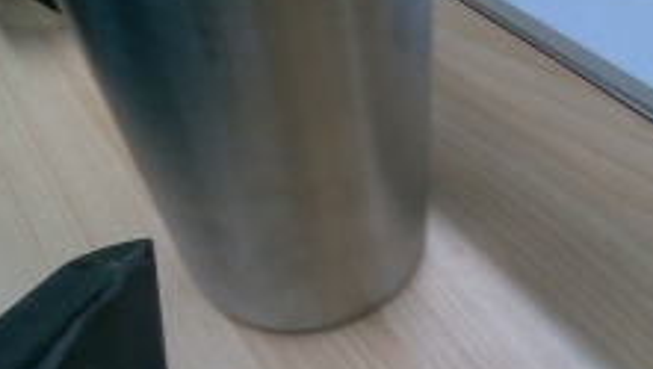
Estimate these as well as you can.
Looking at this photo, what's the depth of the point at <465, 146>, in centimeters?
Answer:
25.3 centimeters
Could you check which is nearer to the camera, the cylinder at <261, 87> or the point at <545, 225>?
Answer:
The cylinder at <261, 87>
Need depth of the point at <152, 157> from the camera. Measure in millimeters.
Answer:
163 millimeters
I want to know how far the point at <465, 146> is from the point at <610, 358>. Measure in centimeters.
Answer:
9.9 centimeters
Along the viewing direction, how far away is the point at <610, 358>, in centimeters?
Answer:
18.9 centimeters
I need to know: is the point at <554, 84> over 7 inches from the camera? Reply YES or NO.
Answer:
YES
